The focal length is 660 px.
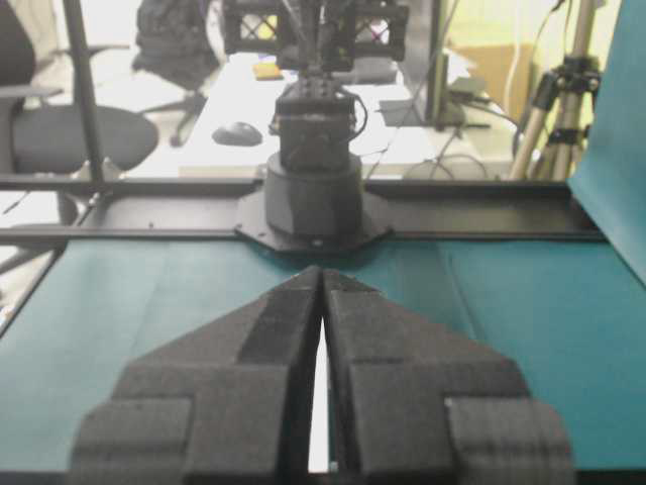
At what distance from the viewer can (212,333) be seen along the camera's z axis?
104mm

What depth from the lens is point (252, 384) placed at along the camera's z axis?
8.4 centimetres

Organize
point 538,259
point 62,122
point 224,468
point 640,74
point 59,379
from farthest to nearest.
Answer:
point 62,122
point 538,259
point 640,74
point 59,379
point 224,468

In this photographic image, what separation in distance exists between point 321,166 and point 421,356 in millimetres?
598

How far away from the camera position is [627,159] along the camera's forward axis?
70.3 cm

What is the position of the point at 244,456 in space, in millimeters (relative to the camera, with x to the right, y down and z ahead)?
(-9, 24, 78)

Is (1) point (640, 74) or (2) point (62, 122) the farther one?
(2) point (62, 122)

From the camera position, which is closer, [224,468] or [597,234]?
[224,468]

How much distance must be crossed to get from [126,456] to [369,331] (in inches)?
1.64

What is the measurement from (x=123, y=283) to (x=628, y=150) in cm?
54.9

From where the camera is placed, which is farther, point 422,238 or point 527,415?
point 422,238

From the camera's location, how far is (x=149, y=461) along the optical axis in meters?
0.078

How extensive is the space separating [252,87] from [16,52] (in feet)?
2.824

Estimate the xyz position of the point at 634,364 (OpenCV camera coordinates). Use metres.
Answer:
(0.281, 0.100, 0.583)

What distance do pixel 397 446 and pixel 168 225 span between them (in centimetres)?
74.8

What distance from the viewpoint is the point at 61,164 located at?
1589mm

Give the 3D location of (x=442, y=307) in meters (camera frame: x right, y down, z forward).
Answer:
(0.123, 0.055, 0.654)

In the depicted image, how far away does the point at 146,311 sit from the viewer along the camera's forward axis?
0.633 metres

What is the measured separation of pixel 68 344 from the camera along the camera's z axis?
584mm

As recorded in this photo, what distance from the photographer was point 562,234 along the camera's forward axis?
2.590ft

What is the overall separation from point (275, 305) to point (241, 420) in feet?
0.139

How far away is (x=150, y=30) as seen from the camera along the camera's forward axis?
2.499 m

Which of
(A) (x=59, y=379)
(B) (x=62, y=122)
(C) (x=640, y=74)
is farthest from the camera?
(B) (x=62, y=122)
